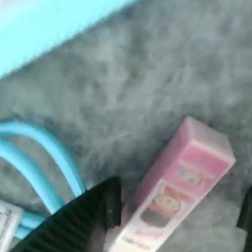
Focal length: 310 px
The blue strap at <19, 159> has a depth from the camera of 4 inches.
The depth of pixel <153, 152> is 4 inches.
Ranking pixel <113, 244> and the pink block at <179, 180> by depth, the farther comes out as pixel <113, 244>.
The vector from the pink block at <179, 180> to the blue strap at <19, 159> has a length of 2 inches.
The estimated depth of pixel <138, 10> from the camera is 4 inches.
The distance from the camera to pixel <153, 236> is 5 inches.
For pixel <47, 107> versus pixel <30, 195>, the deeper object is pixel <30, 195>.
